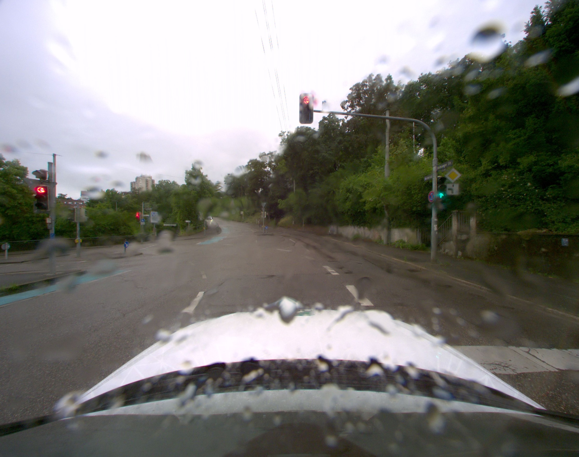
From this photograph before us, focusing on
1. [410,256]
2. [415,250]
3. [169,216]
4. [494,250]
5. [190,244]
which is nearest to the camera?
[494,250]

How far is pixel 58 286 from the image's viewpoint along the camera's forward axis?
648 cm

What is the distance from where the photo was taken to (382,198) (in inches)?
558

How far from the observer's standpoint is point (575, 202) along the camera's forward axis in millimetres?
6091

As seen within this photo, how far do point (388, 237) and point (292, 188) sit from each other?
38.5m

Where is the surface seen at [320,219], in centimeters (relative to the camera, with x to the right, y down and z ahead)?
(402, -122, 3232)

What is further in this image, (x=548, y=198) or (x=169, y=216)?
(x=169, y=216)

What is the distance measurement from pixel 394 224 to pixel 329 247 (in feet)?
15.0

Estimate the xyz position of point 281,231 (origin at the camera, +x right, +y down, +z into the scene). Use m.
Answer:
(-1.95, 0.74, 34.84)

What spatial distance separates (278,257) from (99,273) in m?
7.03

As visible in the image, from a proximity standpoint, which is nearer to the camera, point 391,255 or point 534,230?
point 534,230

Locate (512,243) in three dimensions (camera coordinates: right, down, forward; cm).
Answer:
(713, 52, 705)

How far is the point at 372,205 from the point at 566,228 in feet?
35.0

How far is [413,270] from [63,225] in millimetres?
30616

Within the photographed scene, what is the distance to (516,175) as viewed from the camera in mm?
7001

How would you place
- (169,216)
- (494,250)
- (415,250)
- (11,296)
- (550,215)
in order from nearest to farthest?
(11,296), (550,215), (494,250), (415,250), (169,216)

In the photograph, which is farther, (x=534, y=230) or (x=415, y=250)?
(x=415, y=250)

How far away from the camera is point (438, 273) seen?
690 centimetres

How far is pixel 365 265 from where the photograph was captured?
855 cm

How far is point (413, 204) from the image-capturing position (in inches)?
473

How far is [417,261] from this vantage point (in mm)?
8726

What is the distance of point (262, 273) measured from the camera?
7231 millimetres

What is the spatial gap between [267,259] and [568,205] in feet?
33.1
